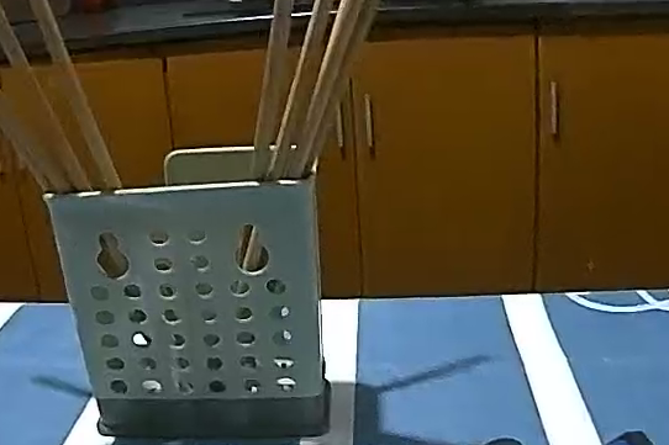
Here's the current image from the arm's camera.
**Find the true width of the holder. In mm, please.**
I'd put it at 127 mm.

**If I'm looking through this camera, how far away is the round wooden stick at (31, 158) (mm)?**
Roughly 348 mm from the viewpoint.

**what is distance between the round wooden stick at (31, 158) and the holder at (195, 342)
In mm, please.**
Looks like 123 mm.

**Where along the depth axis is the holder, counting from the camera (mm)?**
Looks like 383 mm.

